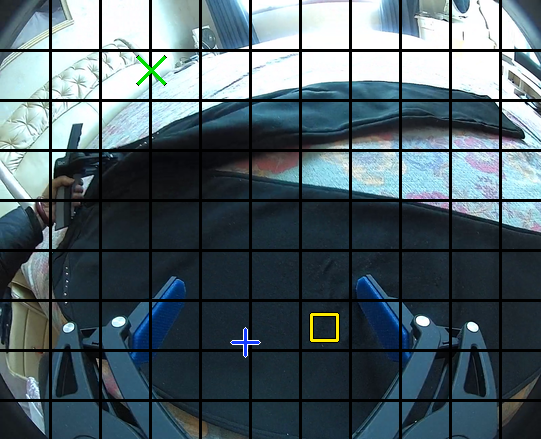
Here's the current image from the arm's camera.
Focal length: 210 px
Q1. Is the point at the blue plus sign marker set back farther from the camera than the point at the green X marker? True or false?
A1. False.

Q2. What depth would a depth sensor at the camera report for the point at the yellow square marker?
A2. About 10.2 cm.

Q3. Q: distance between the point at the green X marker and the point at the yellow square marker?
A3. About 185.7 cm.

